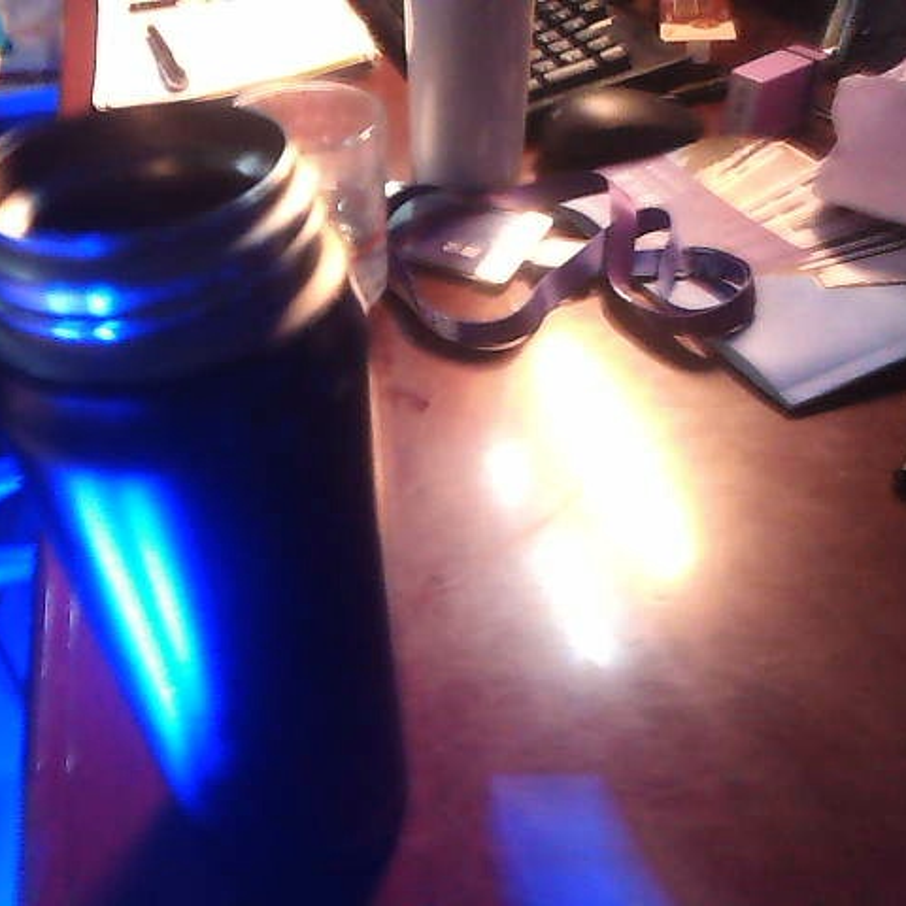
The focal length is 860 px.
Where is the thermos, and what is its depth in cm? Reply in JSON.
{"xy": [193, 489], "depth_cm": 12.8}
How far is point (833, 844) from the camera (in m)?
0.236
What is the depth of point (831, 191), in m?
0.441
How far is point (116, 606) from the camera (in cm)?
14.9
